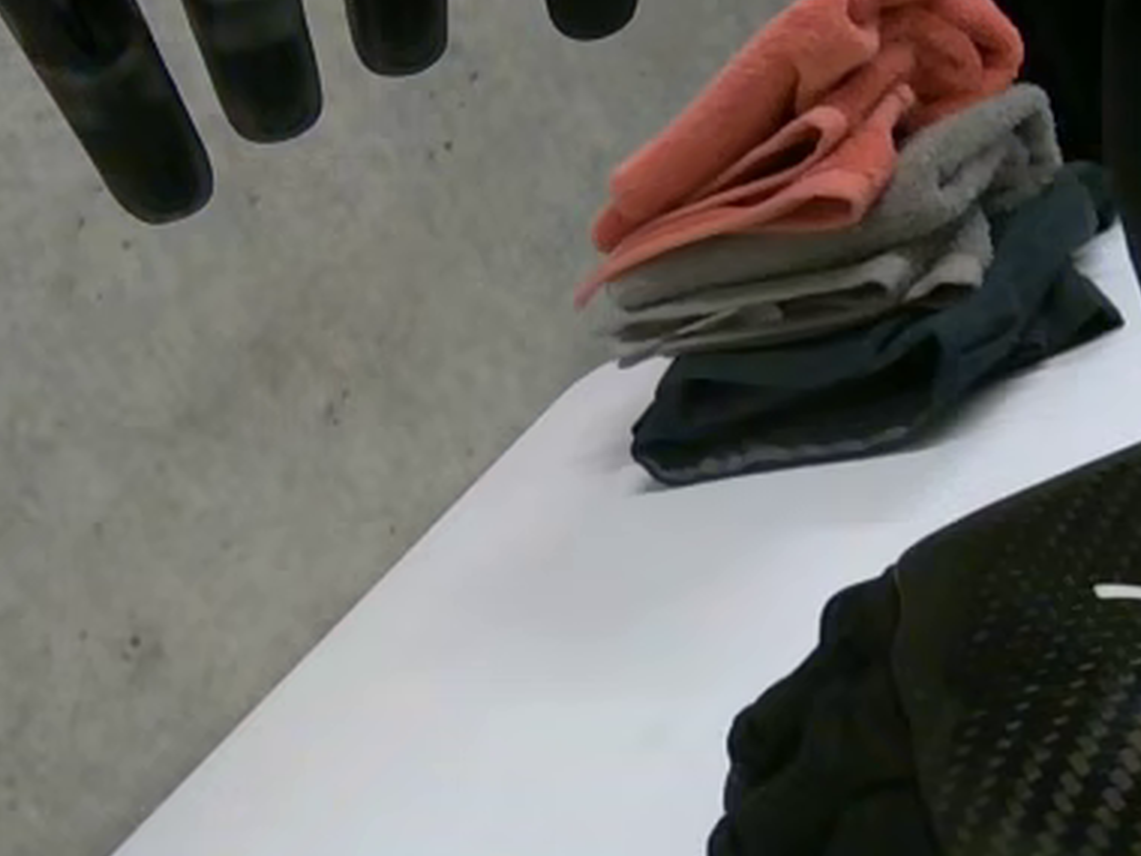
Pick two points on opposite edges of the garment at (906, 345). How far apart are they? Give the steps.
Real size ≈ 23.4 cm
Endpoints: (647, 470), (1069, 267)
Apparent size = √((1069 - 647)² + (470 - 267)²) = 468 px
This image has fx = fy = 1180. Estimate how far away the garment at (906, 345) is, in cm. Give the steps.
Depth = focal length · real size / apparent size = 1180 · 23.4 / 468 = 59.0 cm
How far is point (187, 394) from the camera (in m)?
0.71
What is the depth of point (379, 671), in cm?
64.7
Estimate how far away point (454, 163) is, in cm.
91.1
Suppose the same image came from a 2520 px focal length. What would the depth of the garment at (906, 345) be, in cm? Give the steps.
Depth = focal length · real size / apparent size = 2520 · 23.4 / 468 = 126.0 cm
